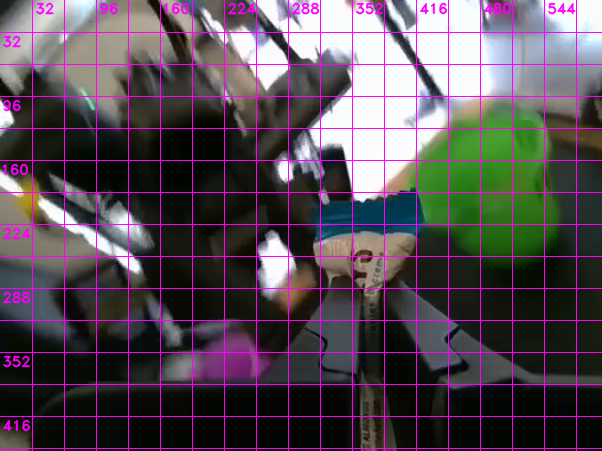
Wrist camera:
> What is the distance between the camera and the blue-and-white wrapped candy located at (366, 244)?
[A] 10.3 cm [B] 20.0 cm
[A]
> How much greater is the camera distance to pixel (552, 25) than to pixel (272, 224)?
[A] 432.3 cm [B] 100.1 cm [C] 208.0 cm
[C]
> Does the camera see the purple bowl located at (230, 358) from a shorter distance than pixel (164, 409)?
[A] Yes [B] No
[B]
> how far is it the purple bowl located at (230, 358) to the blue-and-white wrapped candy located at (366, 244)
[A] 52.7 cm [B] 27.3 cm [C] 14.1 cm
[A]
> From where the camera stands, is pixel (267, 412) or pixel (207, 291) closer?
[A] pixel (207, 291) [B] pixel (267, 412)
[B]
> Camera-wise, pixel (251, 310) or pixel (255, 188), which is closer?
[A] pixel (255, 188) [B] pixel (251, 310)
[B]
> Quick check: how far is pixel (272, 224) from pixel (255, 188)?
2.4 cm
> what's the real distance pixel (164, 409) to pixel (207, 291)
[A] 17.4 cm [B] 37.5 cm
[A]
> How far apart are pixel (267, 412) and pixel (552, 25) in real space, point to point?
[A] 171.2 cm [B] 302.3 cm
[B]
